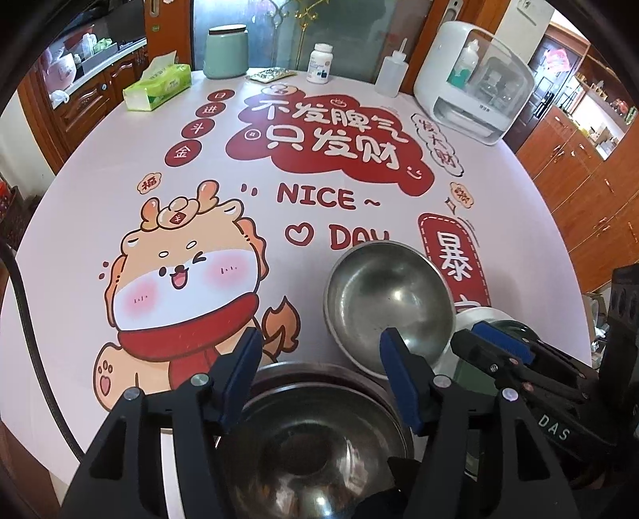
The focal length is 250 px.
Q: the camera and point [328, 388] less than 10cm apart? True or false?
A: false
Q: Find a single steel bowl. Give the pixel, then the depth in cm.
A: [389, 304], 19.5cm
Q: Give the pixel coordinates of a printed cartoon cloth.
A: [183, 280]
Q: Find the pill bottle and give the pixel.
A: [320, 64]
